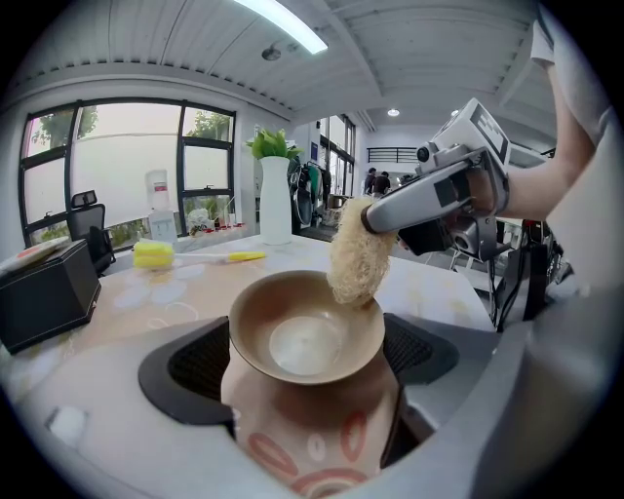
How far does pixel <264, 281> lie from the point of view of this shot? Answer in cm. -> 13.9 cm
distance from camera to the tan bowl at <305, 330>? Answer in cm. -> 13.2 cm
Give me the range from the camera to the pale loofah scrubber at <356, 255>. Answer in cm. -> 11.5 cm
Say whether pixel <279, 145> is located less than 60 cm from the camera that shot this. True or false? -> True
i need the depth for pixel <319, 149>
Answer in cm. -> 381.0 cm
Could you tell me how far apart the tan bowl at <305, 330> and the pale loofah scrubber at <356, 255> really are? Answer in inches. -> 3.5 in
